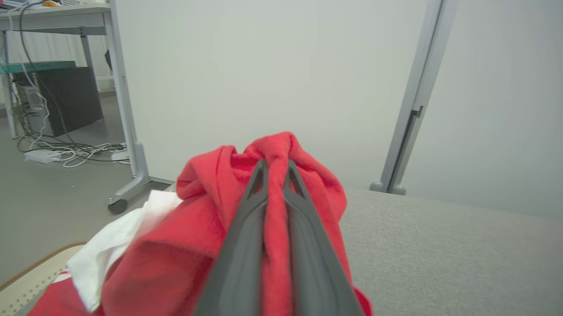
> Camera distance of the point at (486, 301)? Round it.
22 cm
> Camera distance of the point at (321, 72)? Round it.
63 cm
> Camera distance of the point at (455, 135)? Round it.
61 cm
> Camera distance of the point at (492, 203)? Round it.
65 cm
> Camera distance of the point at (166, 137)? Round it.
85 cm
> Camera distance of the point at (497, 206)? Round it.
65 cm
